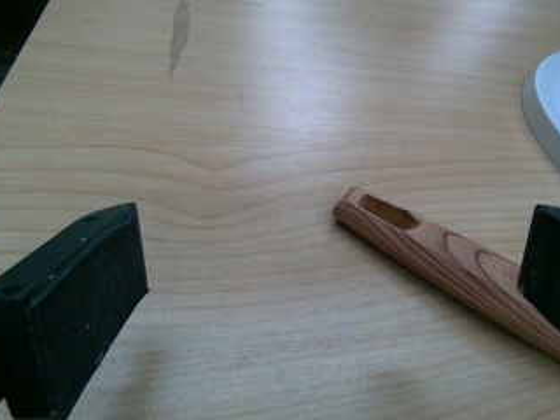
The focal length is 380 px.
hey which is further back, the worktop near x=272, y=132 or the measuring spoon near x=448, y=263
Answer:
the worktop
Work out which of pixel x=83, y=172 and pixel x=520, y=168 is closer to the camera.
Answer:
pixel x=83, y=172
What depth would a depth sensor at the camera report for pixel x=419, y=156? [inches]
Answer:
about 7.3 in
Say the depth of pixel x=301, y=18. [inches]
Answer:
about 10.4 in
camera to pixel x=147, y=308 distance pls
[inches]
Answer:
about 4.7 in
